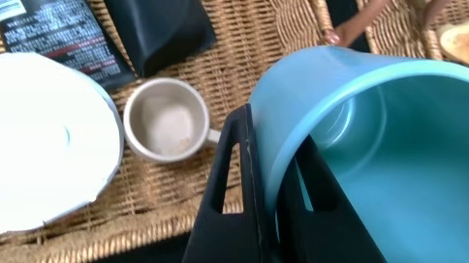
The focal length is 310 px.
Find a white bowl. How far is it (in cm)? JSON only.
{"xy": [22, 142], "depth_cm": 19.2}
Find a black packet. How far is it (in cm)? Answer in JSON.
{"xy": [46, 12], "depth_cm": 20.2}
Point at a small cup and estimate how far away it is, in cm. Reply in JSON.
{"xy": [163, 120], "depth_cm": 23.3}
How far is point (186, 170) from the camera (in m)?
0.24
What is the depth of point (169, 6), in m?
0.22
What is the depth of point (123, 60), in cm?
23.1
